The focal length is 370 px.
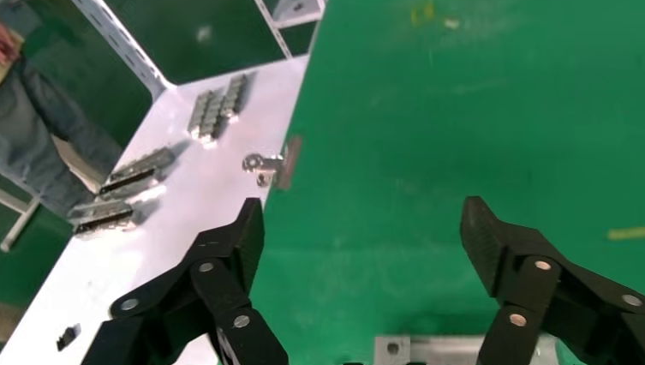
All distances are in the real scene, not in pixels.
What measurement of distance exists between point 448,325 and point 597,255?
0.341ft

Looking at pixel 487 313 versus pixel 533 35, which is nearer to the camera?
pixel 487 313

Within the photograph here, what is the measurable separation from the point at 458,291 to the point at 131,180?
0.550 meters

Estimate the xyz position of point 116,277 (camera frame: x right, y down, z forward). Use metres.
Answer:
(-0.285, 0.131, 0.519)

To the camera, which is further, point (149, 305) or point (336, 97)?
point (336, 97)

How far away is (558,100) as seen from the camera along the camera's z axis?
0.310 m

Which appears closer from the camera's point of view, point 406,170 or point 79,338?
point 406,170

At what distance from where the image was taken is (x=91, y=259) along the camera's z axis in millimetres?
559

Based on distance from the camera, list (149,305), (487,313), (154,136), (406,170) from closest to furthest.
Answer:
(149,305) → (487,313) → (406,170) → (154,136)

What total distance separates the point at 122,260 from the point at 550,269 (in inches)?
21.85

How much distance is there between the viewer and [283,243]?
31.7 centimetres

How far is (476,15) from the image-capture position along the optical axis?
0.408 meters

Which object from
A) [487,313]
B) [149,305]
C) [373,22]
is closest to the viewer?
[149,305]

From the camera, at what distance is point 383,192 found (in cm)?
31.1

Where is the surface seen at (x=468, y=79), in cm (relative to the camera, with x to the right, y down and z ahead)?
(14.2, -10.0, 35.8)

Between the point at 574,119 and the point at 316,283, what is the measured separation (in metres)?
0.245

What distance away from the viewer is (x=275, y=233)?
32.5 cm

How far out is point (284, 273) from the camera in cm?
30.0

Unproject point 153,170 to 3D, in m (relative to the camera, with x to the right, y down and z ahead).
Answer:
(-0.271, -0.018, 0.608)

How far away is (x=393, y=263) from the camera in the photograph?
10.77 inches

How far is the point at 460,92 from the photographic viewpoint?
0.352 m

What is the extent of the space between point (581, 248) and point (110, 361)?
0.862 ft

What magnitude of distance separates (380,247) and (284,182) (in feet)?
0.383
